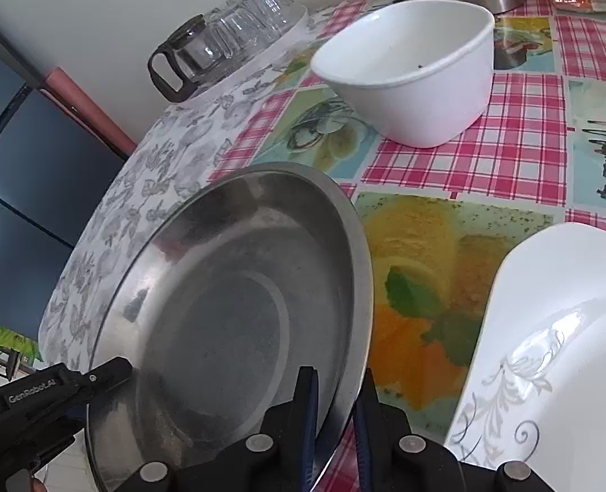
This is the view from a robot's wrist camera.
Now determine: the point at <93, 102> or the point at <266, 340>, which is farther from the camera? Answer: the point at <93, 102>
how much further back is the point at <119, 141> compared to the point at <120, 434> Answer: roughly 114.6 cm
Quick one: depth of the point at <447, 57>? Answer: roughly 13.9 cm
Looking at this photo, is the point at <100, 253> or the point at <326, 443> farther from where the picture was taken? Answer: the point at <100, 253>
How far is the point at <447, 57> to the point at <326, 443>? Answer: roughly 17.3 cm
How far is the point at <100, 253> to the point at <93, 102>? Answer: roughly 117.1 cm
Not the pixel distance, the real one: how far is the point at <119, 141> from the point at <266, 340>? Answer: roughly 149.1 cm
